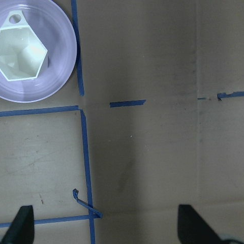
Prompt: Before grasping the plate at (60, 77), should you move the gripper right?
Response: Nope

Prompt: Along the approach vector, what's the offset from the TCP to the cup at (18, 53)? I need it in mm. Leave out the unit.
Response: 306

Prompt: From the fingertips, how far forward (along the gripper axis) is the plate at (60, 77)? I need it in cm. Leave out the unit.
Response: 30.9

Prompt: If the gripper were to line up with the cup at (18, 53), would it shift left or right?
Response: left

